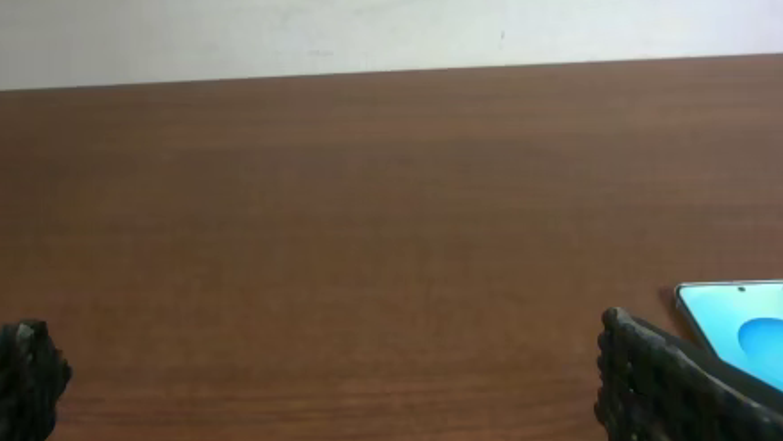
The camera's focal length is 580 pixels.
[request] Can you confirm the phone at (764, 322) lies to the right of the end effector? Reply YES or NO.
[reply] YES
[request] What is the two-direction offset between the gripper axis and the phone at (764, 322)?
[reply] right 8.7 inches and down 5.5 inches
